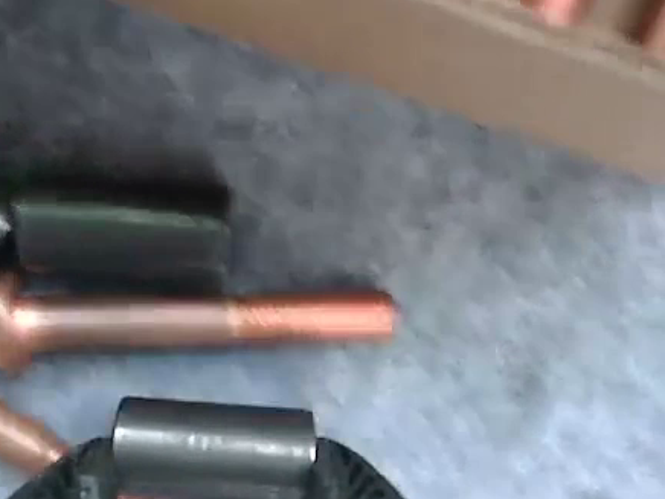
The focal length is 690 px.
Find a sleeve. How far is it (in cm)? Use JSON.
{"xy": [211, 446], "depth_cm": 11.3}
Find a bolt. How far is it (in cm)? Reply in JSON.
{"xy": [183, 321], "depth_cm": 12.0}
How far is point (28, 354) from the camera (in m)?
0.124
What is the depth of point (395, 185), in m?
0.128
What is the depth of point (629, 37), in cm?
11.8
